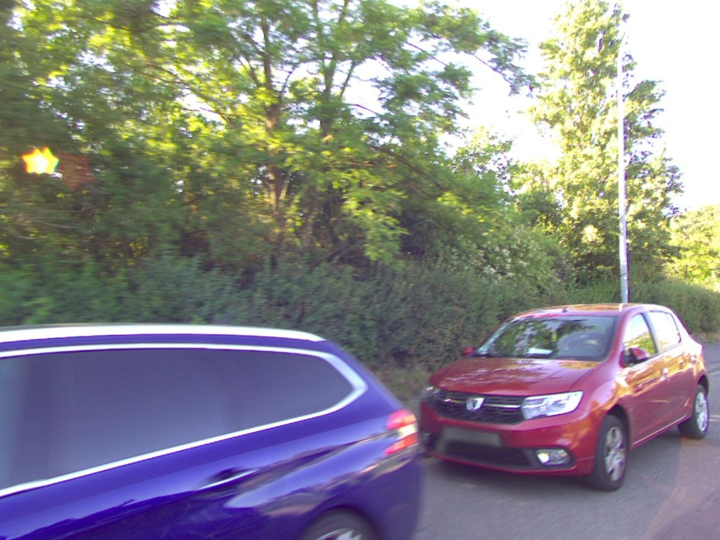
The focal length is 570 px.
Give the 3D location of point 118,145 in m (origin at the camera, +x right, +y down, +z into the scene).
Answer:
(-2.52, -1.26, 5.76)

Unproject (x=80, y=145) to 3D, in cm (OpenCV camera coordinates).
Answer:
(-319, -137, 624)

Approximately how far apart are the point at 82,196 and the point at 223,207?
166 cm

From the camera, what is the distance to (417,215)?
1222 cm

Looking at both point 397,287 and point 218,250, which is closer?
point 218,250

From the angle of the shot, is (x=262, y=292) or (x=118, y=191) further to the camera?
(x=262, y=292)

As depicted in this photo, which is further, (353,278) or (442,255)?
(442,255)

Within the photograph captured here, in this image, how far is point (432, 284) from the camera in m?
9.89

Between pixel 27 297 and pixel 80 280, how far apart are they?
1.78 ft

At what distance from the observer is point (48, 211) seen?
6451mm

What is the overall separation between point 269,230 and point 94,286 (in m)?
3.14

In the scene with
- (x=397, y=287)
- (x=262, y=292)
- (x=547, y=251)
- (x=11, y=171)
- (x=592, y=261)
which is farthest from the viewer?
(x=592, y=261)

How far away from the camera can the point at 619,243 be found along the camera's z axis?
52.4 ft

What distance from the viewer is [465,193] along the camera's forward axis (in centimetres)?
892

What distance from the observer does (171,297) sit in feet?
20.2

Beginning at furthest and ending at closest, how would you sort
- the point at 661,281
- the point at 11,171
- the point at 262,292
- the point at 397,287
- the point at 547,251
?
1. the point at 661,281
2. the point at 547,251
3. the point at 397,287
4. the point at 262,292
5. the point at 11,171

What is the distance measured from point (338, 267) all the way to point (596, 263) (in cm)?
946

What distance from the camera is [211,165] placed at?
672 centimetres

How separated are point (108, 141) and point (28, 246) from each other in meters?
1.64

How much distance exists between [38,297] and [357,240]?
5.77 meters

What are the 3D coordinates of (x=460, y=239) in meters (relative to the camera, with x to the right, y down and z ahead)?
(1.83, -0.55, 10.84)

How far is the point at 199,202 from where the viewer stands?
6.73 metres

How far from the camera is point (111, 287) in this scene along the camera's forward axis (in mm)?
5629
